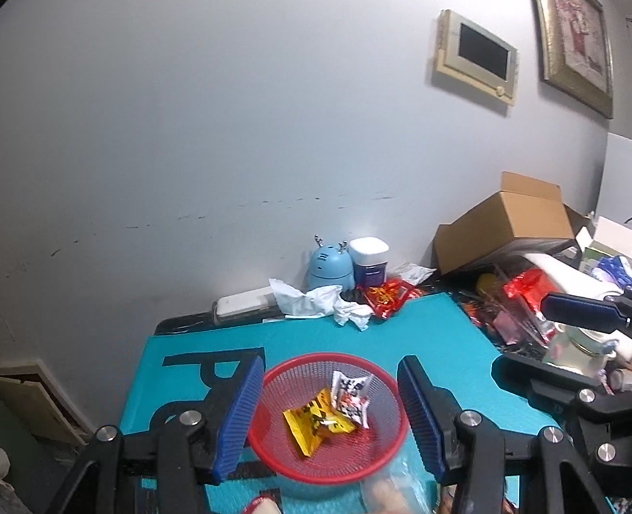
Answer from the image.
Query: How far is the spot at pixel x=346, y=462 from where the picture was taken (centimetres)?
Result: 27 centimetres
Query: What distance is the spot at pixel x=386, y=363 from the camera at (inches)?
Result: 16 inches
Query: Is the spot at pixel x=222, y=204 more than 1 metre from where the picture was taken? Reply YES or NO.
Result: NO
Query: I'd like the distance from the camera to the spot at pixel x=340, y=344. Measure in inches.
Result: 18 inches
